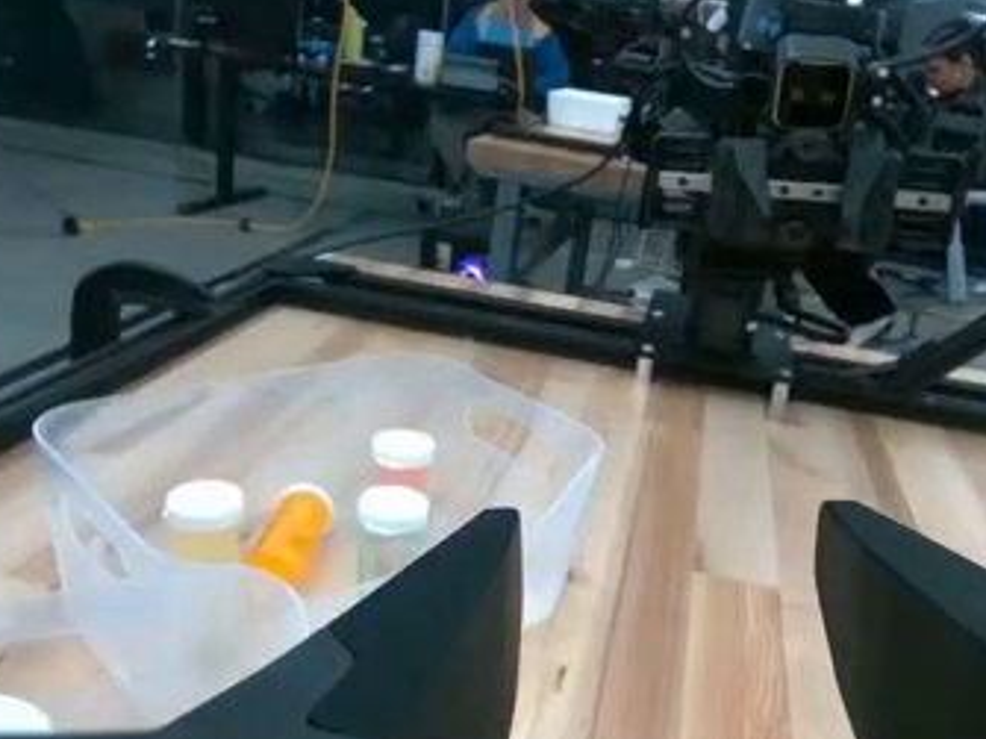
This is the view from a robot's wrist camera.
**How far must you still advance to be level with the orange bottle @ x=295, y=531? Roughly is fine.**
Something like 0.28 metres.

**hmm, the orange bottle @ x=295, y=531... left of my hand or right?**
For the orange bottle @ x=295, y=531, it's left.

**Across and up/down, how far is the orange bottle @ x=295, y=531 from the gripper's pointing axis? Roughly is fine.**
It's 0.14 metres left and 0.15 metres down in the gripper's frame.

